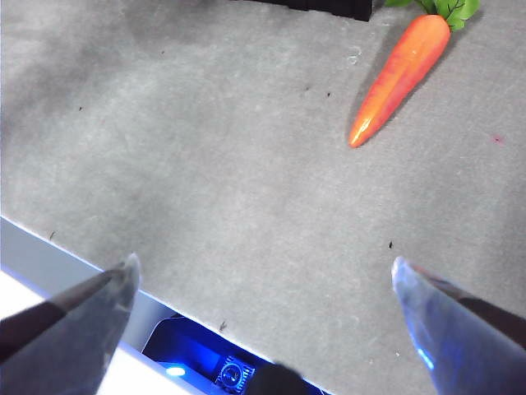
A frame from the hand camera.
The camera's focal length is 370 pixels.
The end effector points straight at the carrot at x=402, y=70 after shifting 122 mm to the right and 57 mm up.
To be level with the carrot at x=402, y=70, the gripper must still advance 244 mm.
